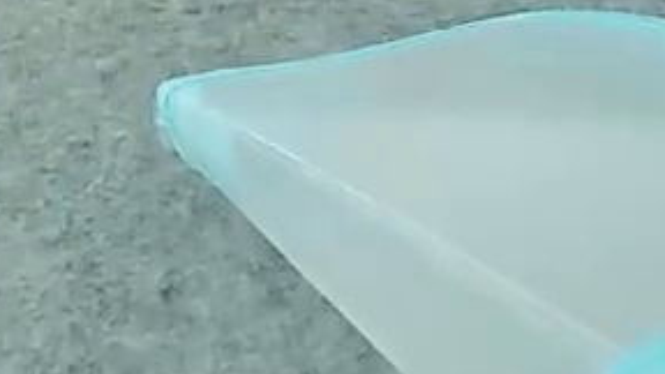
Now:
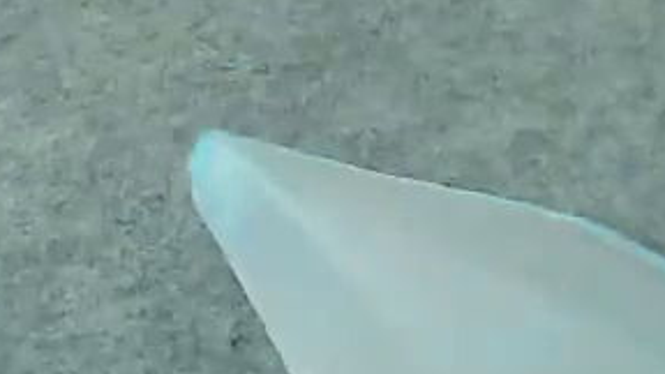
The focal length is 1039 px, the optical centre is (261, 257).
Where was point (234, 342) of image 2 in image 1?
[164, 293]
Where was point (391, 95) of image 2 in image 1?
[330, 33]
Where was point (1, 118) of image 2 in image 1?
out of view
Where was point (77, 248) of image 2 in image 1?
out of view
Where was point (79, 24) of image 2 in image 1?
out of view
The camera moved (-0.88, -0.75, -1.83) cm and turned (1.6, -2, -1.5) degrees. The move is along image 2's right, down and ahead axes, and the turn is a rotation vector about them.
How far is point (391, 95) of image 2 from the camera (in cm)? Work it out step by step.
Match in image 1: (330, 33)
Lens distortion: small
Without the rotation = (330, 33) rotated by (-1.6, 2, 1.5) degrees = (371, 65)
Parallax in y = 65 - 95 = -30 px
Pixels from centre = 65 - 257 = -192 px
Depth = (focal length · move down - pixels from centre · move ahead) / parallax = (1039 · (-0.75) - (-192) · (-1.83)) / (-30) = (-779.25 - 351.36) / (-30) = -1130.61 / (-30) = 37.7 cm
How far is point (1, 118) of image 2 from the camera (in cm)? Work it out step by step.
Match in image 1: out of view, so can't triangulate
Estimated depth ≈ 39.6 cm
